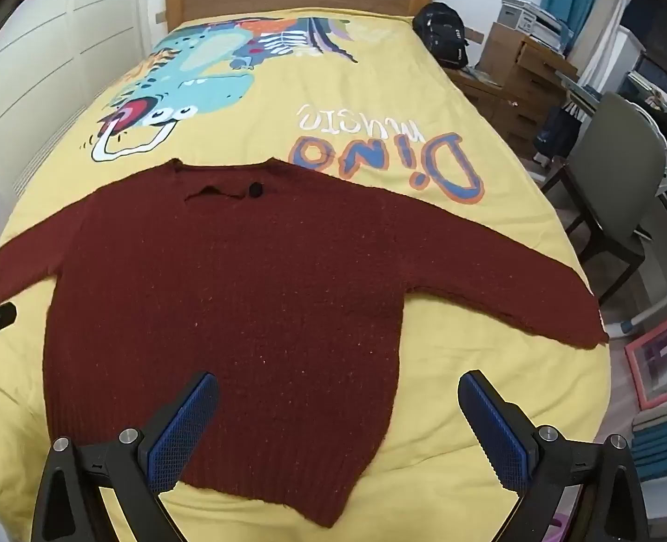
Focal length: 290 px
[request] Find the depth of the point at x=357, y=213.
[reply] about 37 centimetres
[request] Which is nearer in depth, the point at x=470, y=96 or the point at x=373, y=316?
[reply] the point at x=373, y=316
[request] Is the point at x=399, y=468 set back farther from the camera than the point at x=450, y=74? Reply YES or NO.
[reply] NO
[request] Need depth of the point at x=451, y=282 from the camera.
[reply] about 34 centimetres
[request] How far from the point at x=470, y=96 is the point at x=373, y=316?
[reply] about 162 centimetres
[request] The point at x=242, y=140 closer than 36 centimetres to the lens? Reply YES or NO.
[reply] NO
